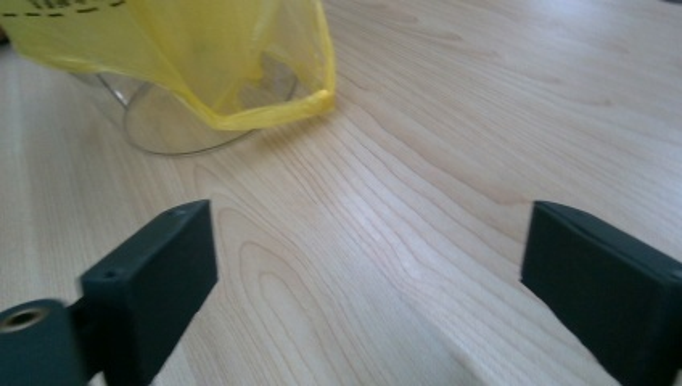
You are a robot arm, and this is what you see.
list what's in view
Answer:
A plastic bag, a round wire frame under it, a wood-grain surface and two dark gripper fingers.
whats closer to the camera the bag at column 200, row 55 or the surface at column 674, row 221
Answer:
the surface at column 674, row 221
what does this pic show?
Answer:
A wrist camera view of a light wood-grain surface between two gripper fingers, with a thin plastic bag over a wire frame at the upper left.
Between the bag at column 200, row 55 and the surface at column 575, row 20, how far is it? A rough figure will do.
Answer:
around 284 millimetres
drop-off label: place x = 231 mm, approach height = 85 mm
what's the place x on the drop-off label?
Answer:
231 mm
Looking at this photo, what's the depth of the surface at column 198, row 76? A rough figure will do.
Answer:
around 203 millimetres
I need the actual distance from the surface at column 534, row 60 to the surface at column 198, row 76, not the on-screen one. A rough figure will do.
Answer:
around 230 millimetres
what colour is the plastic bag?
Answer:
The plastic bag is yellow.
